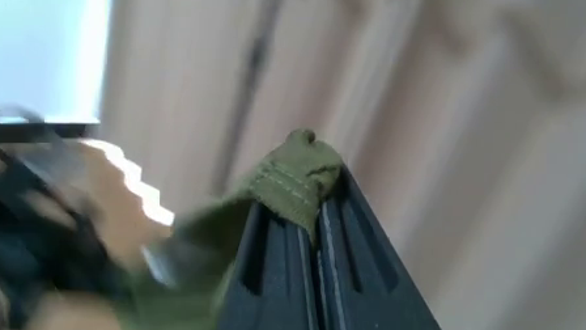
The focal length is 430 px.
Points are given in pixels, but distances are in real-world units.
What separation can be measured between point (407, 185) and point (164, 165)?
79.3 cm

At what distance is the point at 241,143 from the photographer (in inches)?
40.46

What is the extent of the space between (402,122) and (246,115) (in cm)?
40.5

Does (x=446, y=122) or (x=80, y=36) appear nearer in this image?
(x=446, y=122)

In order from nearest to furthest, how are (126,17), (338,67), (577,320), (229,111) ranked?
(577,320), (338,67), (229,111), (126,17)

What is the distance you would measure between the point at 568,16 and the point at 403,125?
25.9cm

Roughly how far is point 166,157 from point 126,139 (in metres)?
0.258

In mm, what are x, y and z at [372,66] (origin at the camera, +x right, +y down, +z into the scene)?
(139, -174, 770)

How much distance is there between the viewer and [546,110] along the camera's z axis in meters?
0.587

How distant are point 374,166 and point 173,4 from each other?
716 mm

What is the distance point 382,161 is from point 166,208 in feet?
2.758

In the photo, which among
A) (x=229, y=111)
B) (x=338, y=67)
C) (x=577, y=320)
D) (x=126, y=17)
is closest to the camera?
(x=577, y=320)

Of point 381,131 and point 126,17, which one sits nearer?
point 381,131

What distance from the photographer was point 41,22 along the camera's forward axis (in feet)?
4.984

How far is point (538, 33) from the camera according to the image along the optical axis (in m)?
0.577

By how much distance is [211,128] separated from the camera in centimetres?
103.4

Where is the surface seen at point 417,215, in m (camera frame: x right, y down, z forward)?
(0.215, 0.088, 0.745)

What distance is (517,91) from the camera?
0.607m

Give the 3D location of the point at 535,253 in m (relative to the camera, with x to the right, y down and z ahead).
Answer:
(0.357, 0.131, 0.637)

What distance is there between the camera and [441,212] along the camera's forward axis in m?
0.709

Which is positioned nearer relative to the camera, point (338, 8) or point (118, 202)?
point (338, 8)

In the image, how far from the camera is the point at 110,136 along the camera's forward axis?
1.524 metres

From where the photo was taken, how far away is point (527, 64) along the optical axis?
592 mm
